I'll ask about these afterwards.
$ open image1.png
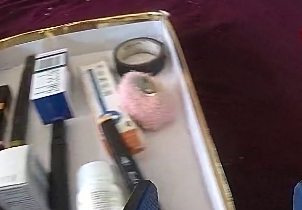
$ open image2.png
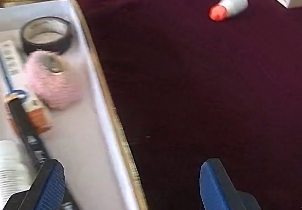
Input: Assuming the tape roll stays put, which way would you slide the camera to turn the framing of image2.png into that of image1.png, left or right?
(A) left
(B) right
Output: A
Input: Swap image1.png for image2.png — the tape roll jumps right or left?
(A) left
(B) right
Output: A
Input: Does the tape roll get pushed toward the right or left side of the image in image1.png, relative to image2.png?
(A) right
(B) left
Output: A
